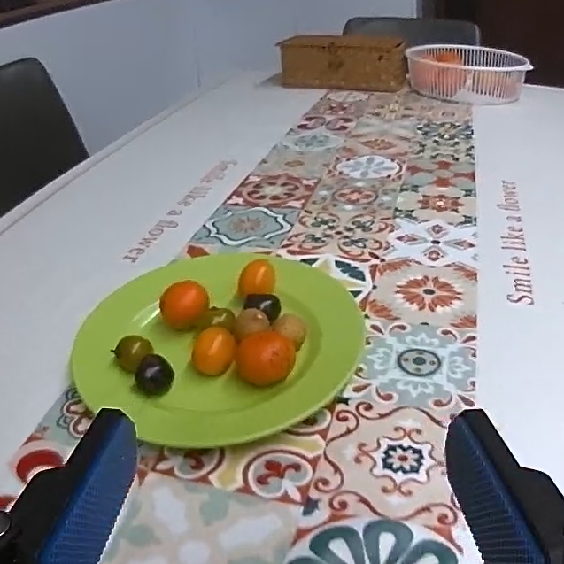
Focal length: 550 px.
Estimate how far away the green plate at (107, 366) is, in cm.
40.3
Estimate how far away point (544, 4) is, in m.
2.025
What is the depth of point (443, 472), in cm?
30.4
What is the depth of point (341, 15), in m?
1.900
